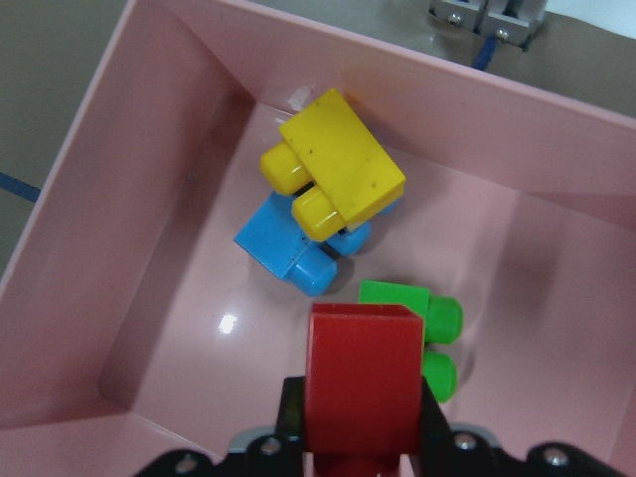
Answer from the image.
**Identify whether the pink box located at (151, 342) is left or right of the gripper in the image. Reply in plain English.**
Aligning the TCP with the pink box located at (151, 342) requires a shift to the left.

**How far must I push the gripper forward so the fingertips line up with the pink box located at (151, 342)? Measure in centimetres. Reply in plain English.**
Measured along the approach axis, the fingertips are short of the pink box located at (151, 342) by 13.7 centimeters.

**camera image wise should i go up or down to be aiming at the red block located at (363, 383)
Reply in plain English.**
To be aimed dead at the red block located at (363, 383), I should move in my camera view up.

